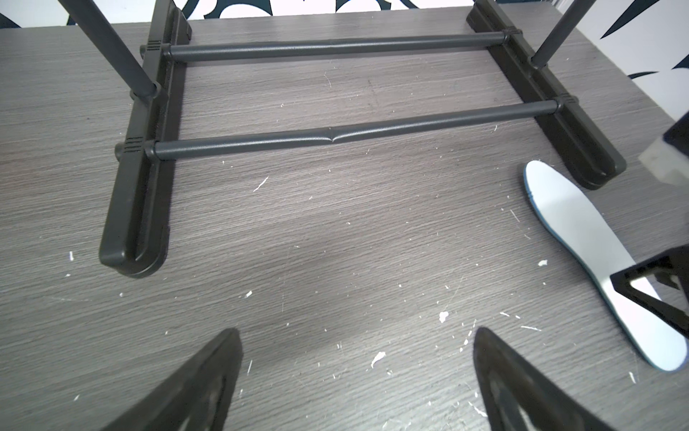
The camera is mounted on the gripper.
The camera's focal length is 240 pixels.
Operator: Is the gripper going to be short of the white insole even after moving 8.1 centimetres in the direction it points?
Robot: Yes
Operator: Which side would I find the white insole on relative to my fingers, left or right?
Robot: Right
